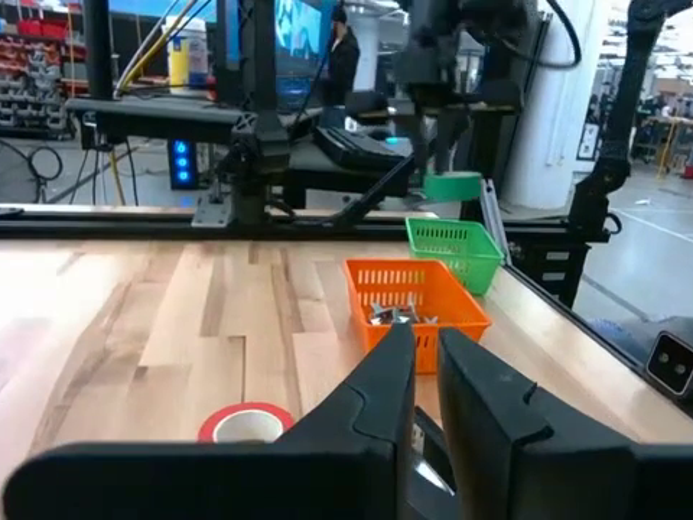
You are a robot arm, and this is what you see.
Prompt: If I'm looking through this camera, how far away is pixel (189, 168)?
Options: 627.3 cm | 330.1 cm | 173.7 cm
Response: 330.1 cm

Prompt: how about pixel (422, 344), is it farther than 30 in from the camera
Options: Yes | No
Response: No

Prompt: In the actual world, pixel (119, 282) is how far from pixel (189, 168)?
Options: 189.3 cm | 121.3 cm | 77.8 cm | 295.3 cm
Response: 295.3 cm

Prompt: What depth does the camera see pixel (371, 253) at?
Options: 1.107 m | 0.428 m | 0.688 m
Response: 0.688 m

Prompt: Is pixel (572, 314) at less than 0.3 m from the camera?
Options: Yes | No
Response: No

